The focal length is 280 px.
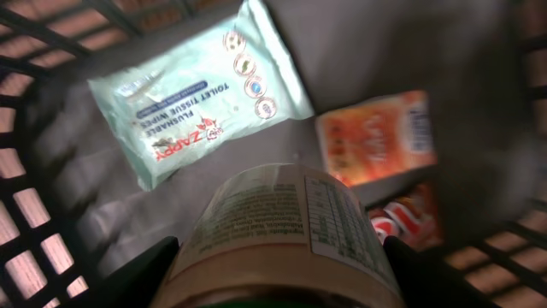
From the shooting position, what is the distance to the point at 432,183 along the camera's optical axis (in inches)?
8.72

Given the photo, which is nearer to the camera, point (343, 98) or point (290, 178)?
point (290, 178)

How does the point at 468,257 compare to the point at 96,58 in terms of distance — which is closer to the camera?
the point at 96,58

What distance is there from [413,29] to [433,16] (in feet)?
0.056

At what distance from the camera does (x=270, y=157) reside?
0.210 meters

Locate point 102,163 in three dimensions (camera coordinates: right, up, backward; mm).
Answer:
(-127, -7, -203)

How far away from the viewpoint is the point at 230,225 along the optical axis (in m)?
0.073

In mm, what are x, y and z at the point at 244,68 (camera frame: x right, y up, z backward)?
(-21, 56, -179)

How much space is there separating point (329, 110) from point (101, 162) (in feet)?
0.566

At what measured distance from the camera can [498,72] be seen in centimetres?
20.9

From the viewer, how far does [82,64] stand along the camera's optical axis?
0.182m

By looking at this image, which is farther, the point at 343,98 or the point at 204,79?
the point at 343,98

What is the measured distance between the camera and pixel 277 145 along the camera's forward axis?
209 millimetres

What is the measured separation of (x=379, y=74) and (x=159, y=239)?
0.209 metres

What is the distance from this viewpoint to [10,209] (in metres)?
0.167

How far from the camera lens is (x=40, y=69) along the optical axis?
0.554 feet

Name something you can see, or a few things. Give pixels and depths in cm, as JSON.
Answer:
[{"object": "round jar", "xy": [282, 227], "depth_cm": 6.9}, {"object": "orange packet", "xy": [375, 136], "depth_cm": 18.6}, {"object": "red-and-white packet", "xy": [402, 217], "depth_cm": 20.8}]
